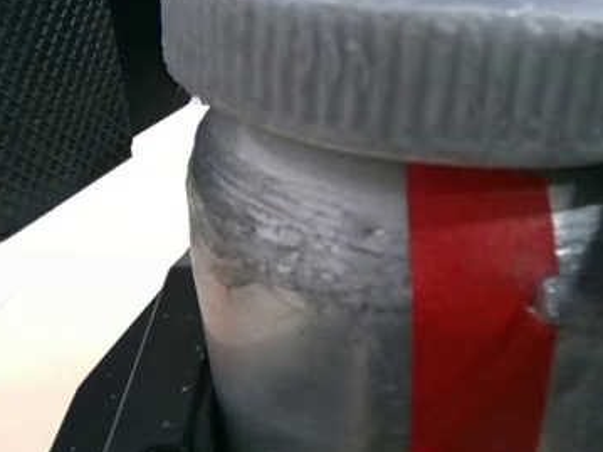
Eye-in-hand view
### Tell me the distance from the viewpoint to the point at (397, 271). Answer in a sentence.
It's roughly 5.3cm from the lens.

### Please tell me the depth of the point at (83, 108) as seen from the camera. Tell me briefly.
7.4cm from the camera.

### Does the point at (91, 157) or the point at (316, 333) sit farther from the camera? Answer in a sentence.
It would be the point at (91, 157).

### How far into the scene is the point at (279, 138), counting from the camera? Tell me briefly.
Somewhere near 5.5cm.

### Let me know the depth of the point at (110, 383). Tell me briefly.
About 6.5cm.

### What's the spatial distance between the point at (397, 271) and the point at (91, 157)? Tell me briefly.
About 4.2cm.

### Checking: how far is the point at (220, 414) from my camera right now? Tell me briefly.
About 6.5cm.

